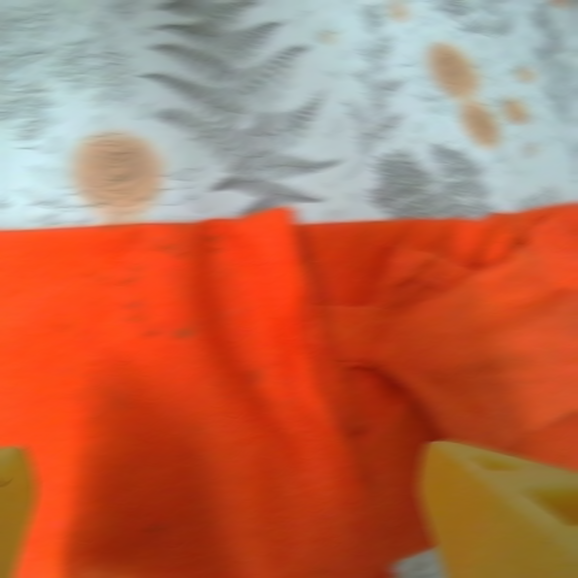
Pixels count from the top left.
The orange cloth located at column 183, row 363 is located 9 cm from the end effector's fingertips.
